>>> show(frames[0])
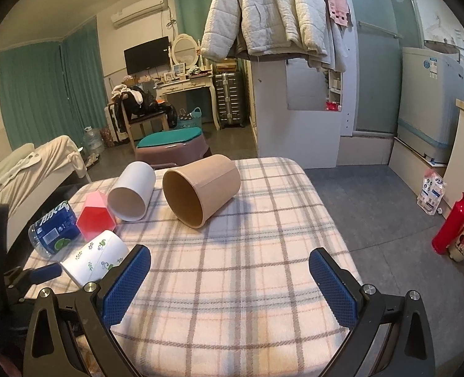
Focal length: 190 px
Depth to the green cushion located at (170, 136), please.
About 31.5 inches.
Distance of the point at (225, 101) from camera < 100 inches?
Yes.
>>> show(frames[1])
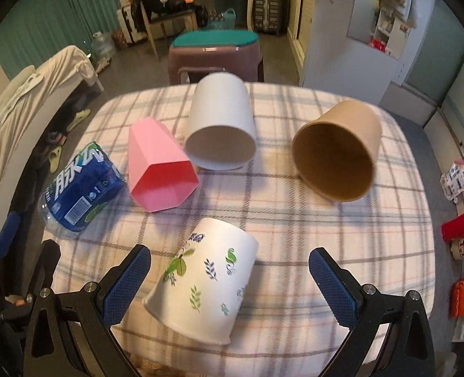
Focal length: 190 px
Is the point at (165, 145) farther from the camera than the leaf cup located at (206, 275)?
Yes.
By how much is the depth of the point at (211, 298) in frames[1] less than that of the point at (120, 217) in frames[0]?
7.3 inches.
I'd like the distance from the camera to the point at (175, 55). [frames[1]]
About 20.3 inches.
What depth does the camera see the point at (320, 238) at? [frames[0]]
About 8.8 inches.
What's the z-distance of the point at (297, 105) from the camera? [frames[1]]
About 10.1 inches.
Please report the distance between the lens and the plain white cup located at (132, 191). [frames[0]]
About 10.3 inches.
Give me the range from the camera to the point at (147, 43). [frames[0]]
About 76.4 inches.
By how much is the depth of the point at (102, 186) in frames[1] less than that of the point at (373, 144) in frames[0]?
40.9 inches.
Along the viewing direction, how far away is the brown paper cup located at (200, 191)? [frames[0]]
About 8.8 inches.
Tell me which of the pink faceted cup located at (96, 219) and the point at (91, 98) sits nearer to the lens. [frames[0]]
The pink faceted cup located at (96, 219).
